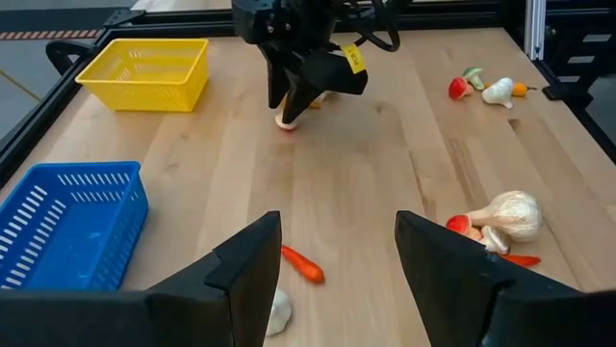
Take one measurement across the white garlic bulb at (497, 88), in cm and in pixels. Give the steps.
Real size ≈ 3.0 cm
Edges: (497, 103), (498, 80)
Size in the image = √((498 - 497)² + (103 - 80)²) = 23 px
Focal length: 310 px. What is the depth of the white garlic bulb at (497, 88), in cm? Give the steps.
Depth = focal length · real size / size in the image = 310 · 3.0 / 23 = 40.4 cm
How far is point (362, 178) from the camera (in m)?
0.359
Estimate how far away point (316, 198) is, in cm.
34.3
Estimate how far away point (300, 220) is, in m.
0.327
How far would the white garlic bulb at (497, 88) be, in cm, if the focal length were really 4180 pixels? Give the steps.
Depth = focal length · real size / size in the image = 4180 · 3.0 / 23 = 545.2 cm
